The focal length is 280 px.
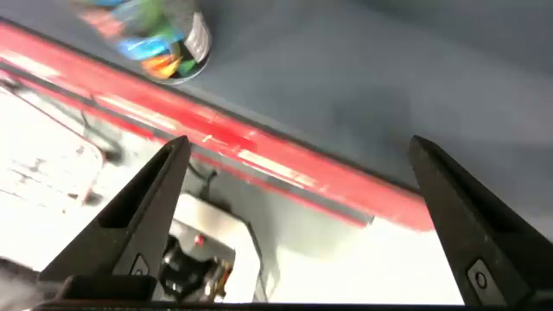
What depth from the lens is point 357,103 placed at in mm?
257

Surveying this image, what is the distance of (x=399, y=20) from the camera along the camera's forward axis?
0.272 meters

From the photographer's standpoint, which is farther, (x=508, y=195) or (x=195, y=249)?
(x=195, y=249)

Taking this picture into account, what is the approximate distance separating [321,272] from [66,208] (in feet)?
3.309

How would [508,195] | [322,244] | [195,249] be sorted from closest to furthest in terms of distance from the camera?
1. [508,195]
2. [195,249]
3. [322,244]

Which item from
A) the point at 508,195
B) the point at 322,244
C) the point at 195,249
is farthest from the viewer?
the point at 322,244

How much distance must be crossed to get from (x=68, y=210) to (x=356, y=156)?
1238 millimetres

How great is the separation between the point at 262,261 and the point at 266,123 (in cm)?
83.2

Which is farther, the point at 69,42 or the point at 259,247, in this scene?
the point at 259,247

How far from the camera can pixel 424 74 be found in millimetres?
264

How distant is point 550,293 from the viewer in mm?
61

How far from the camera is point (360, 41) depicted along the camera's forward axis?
0.268 metres

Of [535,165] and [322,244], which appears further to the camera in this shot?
[322,244]

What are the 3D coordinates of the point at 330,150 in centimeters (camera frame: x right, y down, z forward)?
(4.9, -0.5, 24.7)

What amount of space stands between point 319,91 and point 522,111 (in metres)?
0.192

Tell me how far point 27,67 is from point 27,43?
2.3 cm

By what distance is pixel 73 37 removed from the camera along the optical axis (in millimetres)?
268

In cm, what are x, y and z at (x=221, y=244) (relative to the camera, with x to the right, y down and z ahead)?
(-16.9, 28.8, 91.1)

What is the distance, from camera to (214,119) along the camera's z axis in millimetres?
256

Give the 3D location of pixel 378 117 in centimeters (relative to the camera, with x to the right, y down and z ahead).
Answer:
(9.4, -3.5, 25.5)

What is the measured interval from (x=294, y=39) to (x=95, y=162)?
45.00 inches

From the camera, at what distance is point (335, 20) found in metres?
0.271

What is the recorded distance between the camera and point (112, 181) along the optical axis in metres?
1.103
